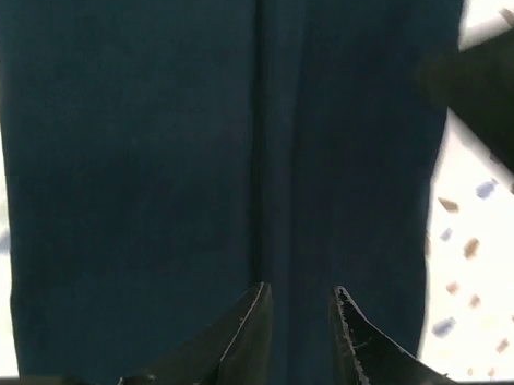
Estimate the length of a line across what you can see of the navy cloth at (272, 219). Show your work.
Real span ≈ 23.2 cm
Edge pixels: (11, 219), (426, 219)
Apparent span = 426 - 11 = 415 px
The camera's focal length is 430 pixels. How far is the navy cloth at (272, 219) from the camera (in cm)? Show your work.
Distance from the camera = focal length · real span / apparent span = 430 · 23.2 / 415 = 24.0 cm
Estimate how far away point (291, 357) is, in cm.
26.9
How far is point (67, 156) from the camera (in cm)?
20.5
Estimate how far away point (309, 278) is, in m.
0.26
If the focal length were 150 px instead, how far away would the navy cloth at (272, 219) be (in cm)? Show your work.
Distance from the camera = focal length · real span / apparent span = 150 · 23.2 / 415 = 8.4 cm
